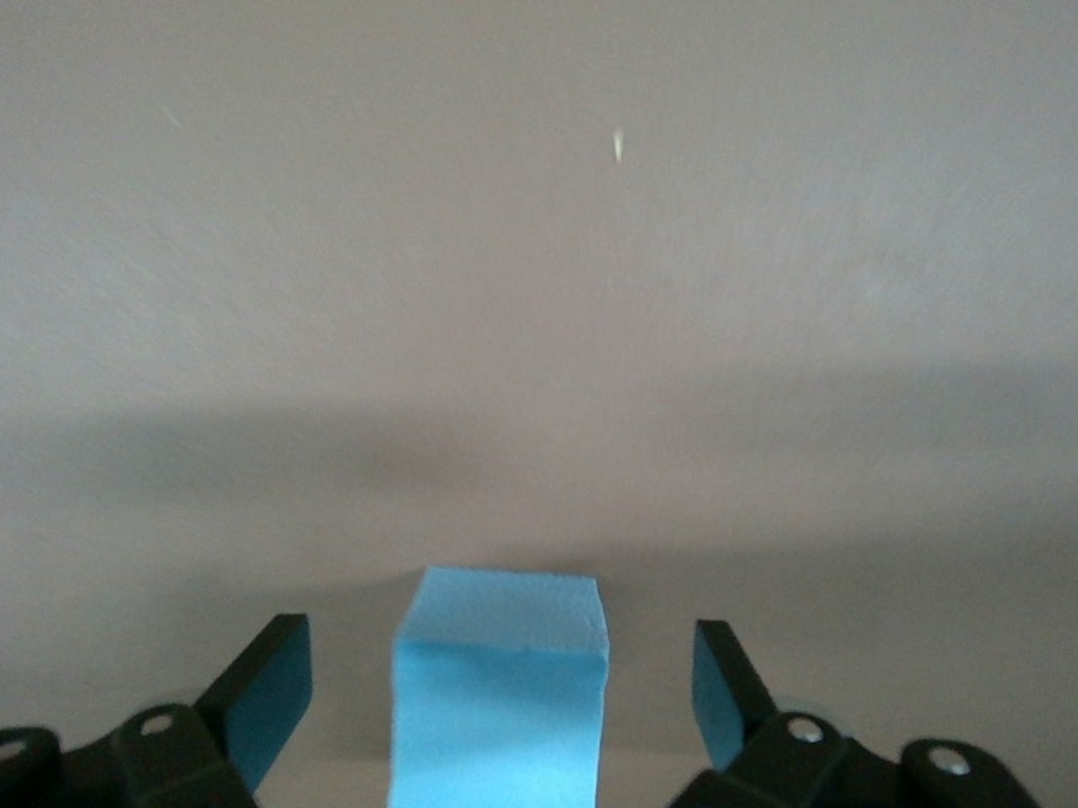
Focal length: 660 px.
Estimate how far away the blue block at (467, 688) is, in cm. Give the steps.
True size ≈ 5.6 cm
Endpoints: (393, 686), (605, 694)
Size in pixels = √((605 − 393)² + (694 − 686)²) = 212 px
Distance from the camera = focal length × true size ÷ size in pixels = 660 × 5.6 ÷ 212 = 17.4 cm
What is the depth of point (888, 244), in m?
0.21
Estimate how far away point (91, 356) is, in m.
0.22
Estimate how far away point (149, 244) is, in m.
0.21
